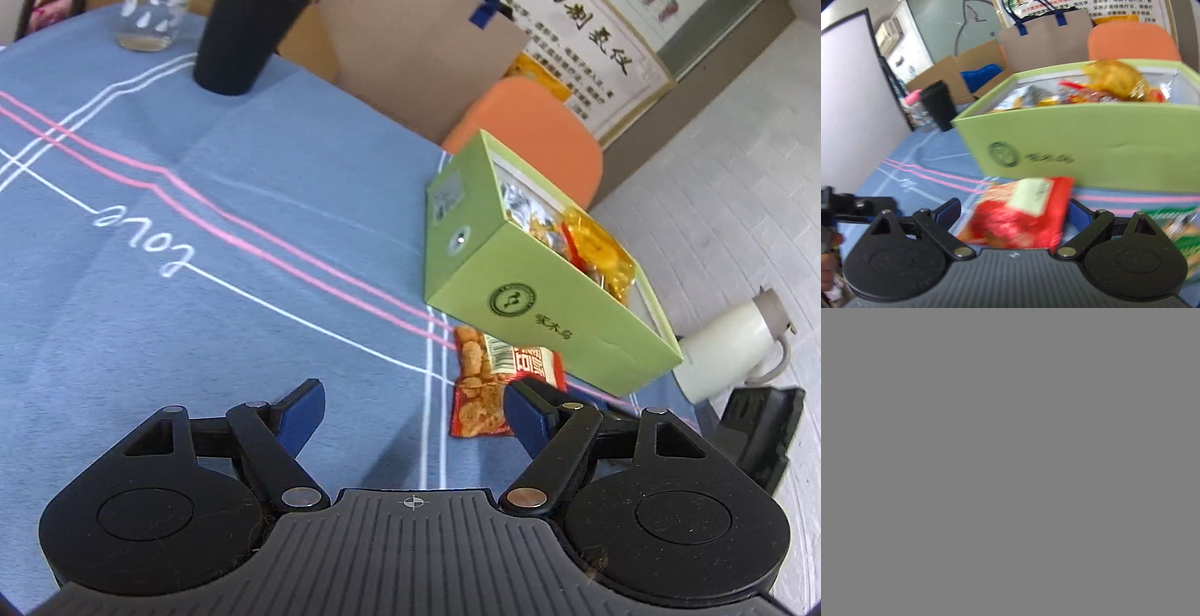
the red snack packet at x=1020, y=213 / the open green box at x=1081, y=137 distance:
0.079 m
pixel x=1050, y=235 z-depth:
0.128 m
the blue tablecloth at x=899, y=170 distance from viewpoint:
0.369 m
